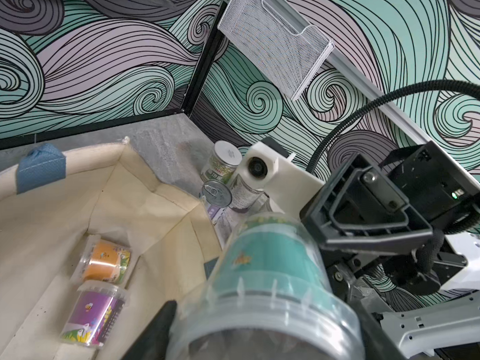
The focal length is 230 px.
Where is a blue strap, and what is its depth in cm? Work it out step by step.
Pixel: (42, 166)
Edge pixels: (32, 149), (45, 184)
Size in the image = sqrt((45 - 32)^2 + (184 - 149)^2) = 37 px
True size ≈ 3.2 cm
Distance = focal length * true size / size in the image = 230 * 3.2 / 37 = 19.9 cm
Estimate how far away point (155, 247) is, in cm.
38.5
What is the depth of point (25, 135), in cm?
45.5
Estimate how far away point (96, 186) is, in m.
0.284
